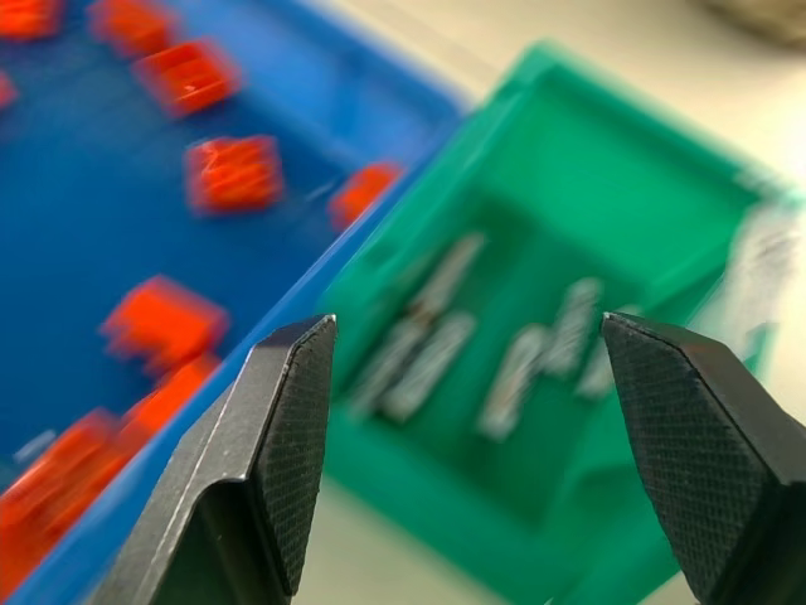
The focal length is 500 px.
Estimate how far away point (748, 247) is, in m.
0.17
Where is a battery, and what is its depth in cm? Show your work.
Pixel: (423, 374)
Edges: (417, 356), (442, 375)
Size in the image = sqrt((442 - 417)^2 + (375 - 356)^2) = 31 px
Real size: about 1.3 cm
Distance from the camera = focal length * real size / size in the image = 500 * 1.3 / 31 = 21.0 cm
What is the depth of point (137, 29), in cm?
23.5
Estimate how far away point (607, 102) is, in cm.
18.0
